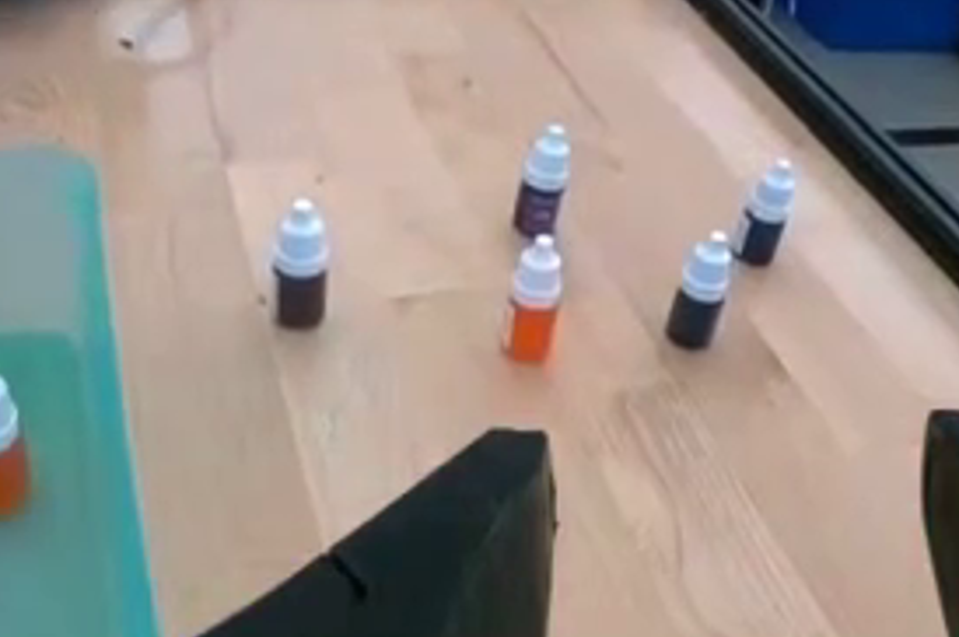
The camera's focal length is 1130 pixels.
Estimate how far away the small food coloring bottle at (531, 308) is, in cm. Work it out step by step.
Actual size ≈ 4.8 cm
Endpoints: (521, 362), (547, 235)
Size in pixels = sqrt((547 - 521)^2 + (362 - 235)^2) = 130 px
Distance = focal length * actual size / size in pixels = 1130 * 4.8 / 130 = 41.7 cm
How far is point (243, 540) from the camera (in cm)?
33.0
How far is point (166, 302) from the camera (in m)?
0.405
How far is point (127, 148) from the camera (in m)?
0.476
